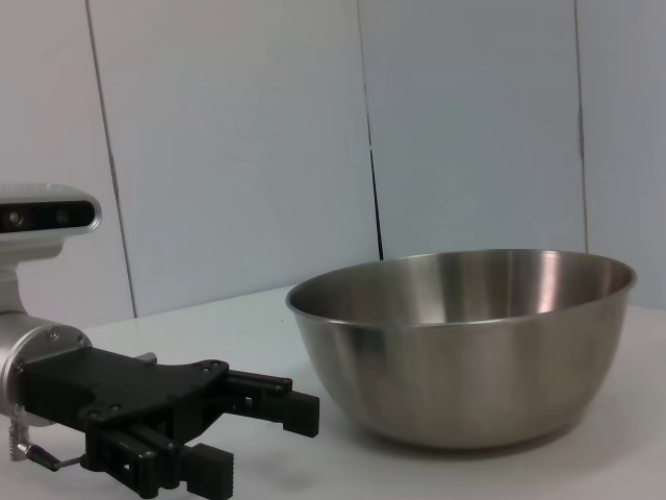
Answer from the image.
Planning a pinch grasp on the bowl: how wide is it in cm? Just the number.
19.2
